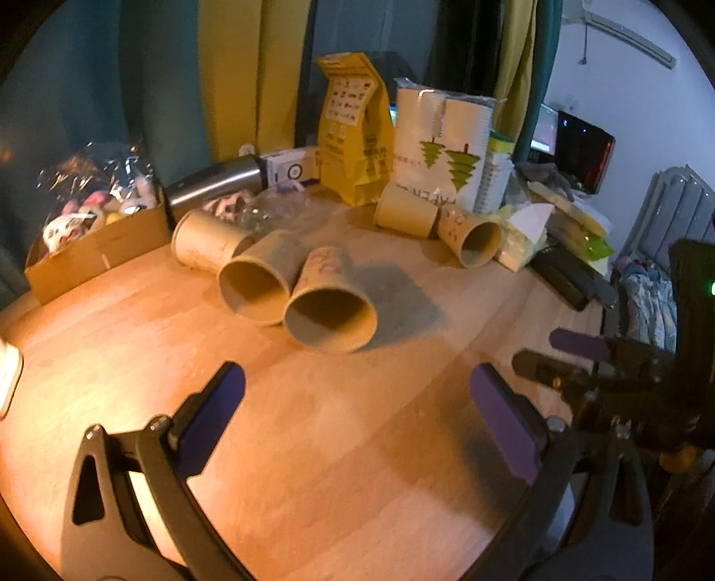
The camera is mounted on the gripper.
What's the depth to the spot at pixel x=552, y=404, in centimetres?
20.0 centimetres
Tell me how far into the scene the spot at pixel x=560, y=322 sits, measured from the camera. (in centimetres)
28.7 centimetres
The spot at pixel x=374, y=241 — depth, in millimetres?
378 millimetres
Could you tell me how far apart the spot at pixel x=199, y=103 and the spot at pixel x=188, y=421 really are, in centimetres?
42.3 centimetres
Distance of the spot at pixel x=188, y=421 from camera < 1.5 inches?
No
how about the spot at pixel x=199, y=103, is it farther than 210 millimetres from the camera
Yes
